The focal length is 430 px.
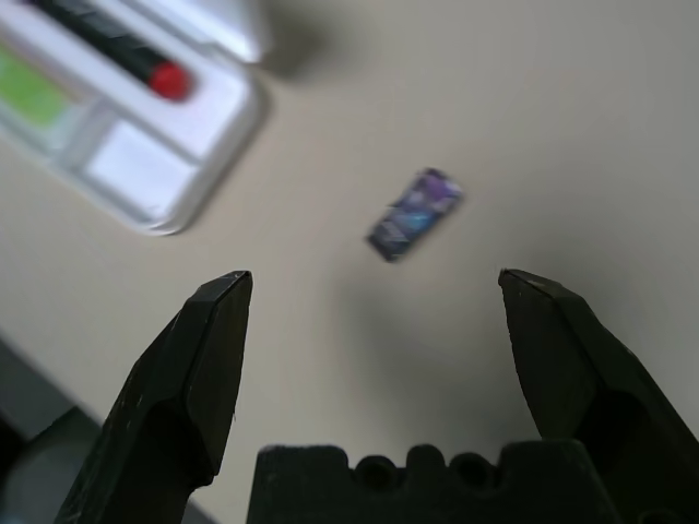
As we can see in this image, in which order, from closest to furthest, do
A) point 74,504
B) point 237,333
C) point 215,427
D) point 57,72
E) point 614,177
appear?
point 74,504
point 215,427
point 237,333
point 614,177
point 57,72

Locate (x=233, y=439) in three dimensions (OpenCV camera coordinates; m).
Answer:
(-0.048, 0.077, 0.185)

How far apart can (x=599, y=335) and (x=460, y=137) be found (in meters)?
0.12

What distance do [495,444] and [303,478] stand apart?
0.14 metres

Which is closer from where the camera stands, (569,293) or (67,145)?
(569,293)

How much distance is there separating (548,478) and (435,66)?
17.3cm

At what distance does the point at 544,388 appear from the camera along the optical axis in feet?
0.31

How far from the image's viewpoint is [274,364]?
0.19 m

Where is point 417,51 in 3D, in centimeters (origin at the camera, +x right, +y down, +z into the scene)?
(3.3, -9.2, 18.7)

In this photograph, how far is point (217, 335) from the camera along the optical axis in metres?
0.09

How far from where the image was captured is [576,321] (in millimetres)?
89

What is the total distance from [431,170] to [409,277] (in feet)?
0.15

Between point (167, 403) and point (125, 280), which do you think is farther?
point (125, 280)

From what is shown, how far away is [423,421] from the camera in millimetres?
178

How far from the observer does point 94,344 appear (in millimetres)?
194

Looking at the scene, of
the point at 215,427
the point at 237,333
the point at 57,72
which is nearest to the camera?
the point at 215,427

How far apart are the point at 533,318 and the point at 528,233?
8.7 cm

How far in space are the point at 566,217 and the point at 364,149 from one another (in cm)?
9.0

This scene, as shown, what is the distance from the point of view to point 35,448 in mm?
336

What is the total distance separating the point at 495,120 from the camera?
182 mm

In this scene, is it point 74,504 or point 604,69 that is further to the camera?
point 604,69

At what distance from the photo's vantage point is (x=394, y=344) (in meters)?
0.18

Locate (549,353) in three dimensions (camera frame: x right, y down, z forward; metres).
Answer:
(0.045, 0.020, 0.093)
